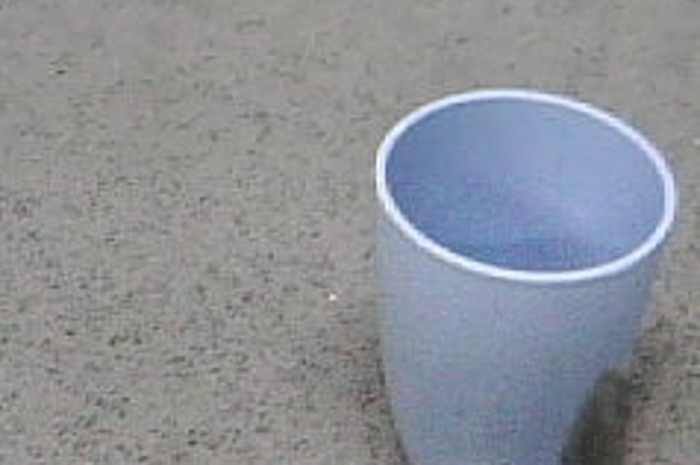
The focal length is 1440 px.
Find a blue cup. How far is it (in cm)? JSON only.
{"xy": [525, 210], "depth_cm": 42.2}
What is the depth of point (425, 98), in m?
0.58
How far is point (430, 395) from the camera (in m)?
0.39
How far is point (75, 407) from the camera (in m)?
0.43
